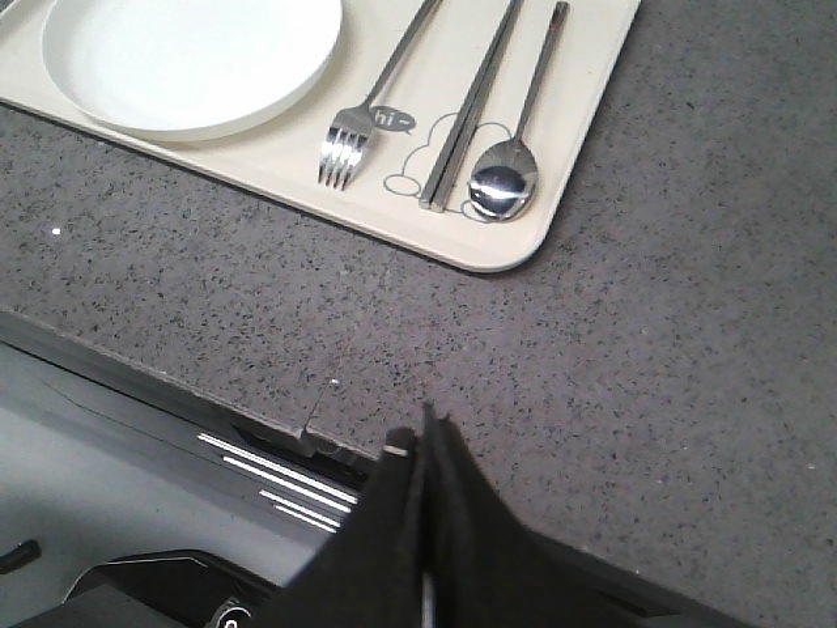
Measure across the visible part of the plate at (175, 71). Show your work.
Physical size ≈ 16.8 cm
Edges: (47, 70), (322, 70)
Size in pixels = 322 - 47 = 275 px
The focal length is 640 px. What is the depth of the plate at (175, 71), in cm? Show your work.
Depth = focal length * physical size / size in pixels = 640 * 16.8 / 275 = 39.1 cm
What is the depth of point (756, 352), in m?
0.32
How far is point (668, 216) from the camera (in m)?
0.36
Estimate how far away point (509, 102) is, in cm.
39.6
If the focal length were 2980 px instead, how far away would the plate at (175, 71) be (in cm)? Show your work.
Depth = focal length * physical size / size in pixels = 2980 * 16.8 / 275 = 182.1 cm
